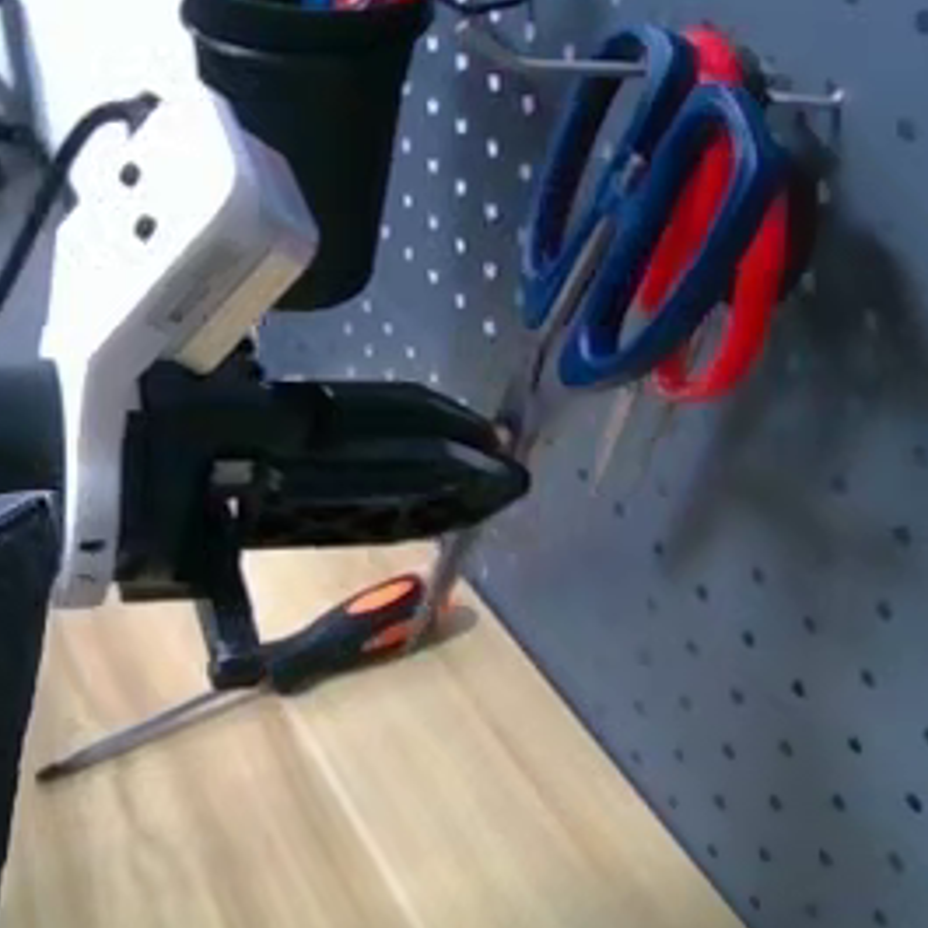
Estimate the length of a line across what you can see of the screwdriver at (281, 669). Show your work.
Actual span ≈ 15.2 cm
Opposite edges: (76, 773), (421, 600)
Span in pixels = √((421 - 76)² + (773 - 600)²) = 386 px
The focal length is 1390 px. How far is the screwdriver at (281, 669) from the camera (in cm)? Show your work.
Distance from the camera = focal length · actual span / span in pixels = 1390 · 15.2 / 386 = 54.7 cm
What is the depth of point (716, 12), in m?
0.355
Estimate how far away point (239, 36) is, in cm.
40.6
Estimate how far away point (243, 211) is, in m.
0.278
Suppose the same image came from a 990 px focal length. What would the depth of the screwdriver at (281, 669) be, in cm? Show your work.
Distance from the camera = focal length · actual span / span in pixels = 990 · 15.2 / 386 = 39.0 cm
